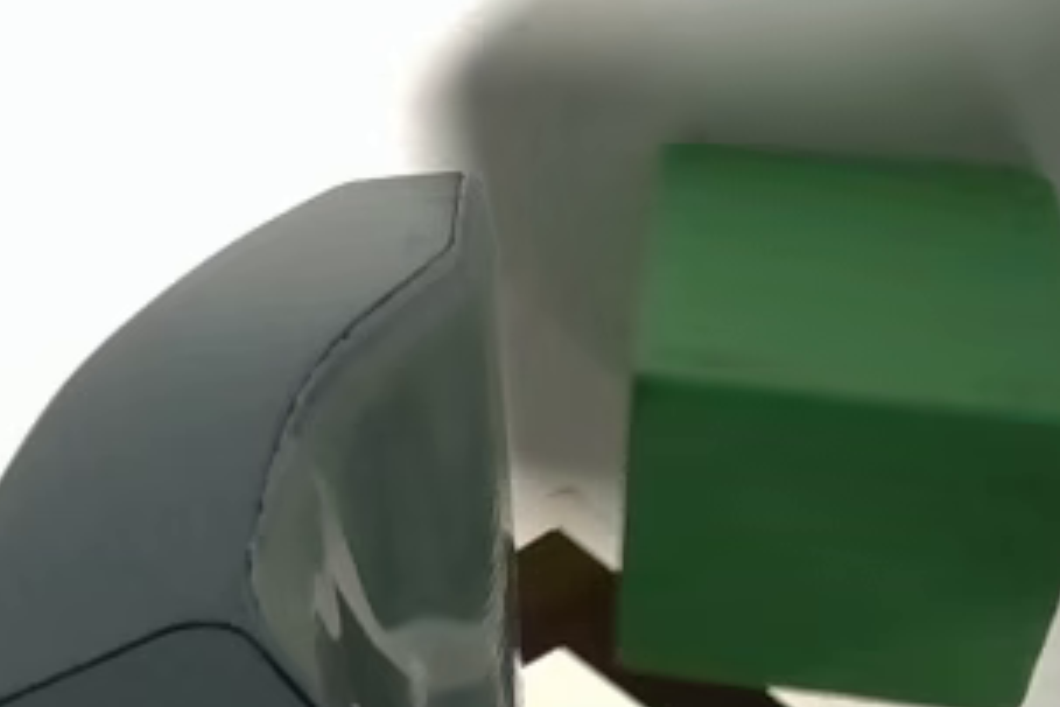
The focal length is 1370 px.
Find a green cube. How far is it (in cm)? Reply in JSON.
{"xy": [869, 397], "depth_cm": 11.5}
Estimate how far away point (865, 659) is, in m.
0.133
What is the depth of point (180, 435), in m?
0.087
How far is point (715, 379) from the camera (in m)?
0.117
